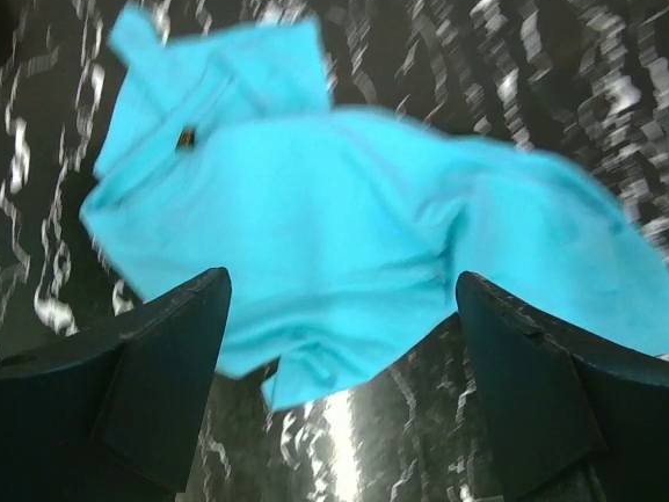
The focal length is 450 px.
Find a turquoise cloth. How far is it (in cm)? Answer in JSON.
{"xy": [344, 217], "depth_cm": 36.0}
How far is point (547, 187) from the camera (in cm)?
38.0
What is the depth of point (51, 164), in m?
0.35
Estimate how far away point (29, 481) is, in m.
0.06
